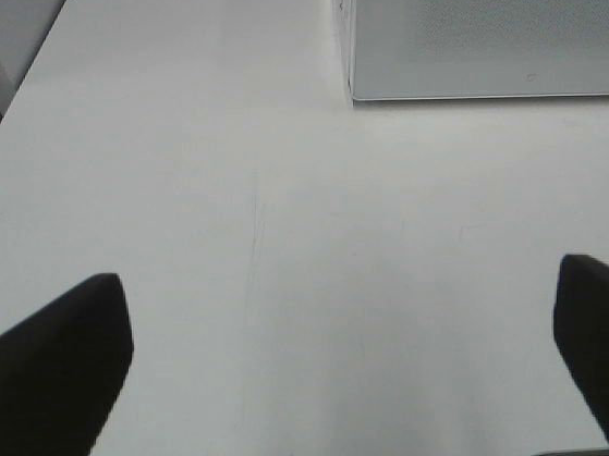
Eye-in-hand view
The gripper is lined up with the microwave @ (x=452, y=15) once it moves 100 millimeters right and 32 millimeters up.
The estimated depth of the microwave @ (x=452, y=15) from the camera is 475 millimeters.
